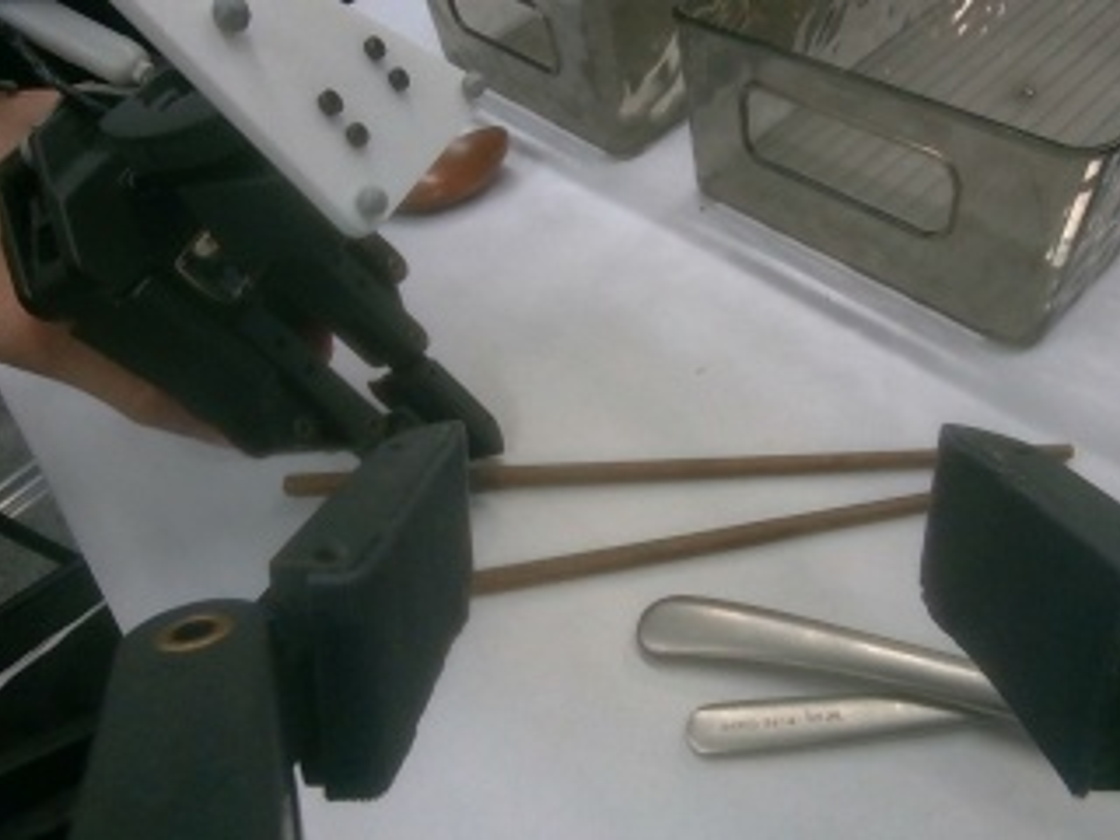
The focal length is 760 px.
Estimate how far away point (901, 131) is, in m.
0.221
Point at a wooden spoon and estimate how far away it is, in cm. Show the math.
Pixel: (463, 173)
Endpoints: (421, 212), (502, 130)
Apparent size = √((502 - 421)² + (212 - 130)²) = 115 px
Physical size ≈ 5.2 cm
Depth = focal length × physical size / apparent size = 760 × 5.2 / 115 = 34.4 cm
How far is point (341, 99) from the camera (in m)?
0.152
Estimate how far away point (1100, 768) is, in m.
0.072
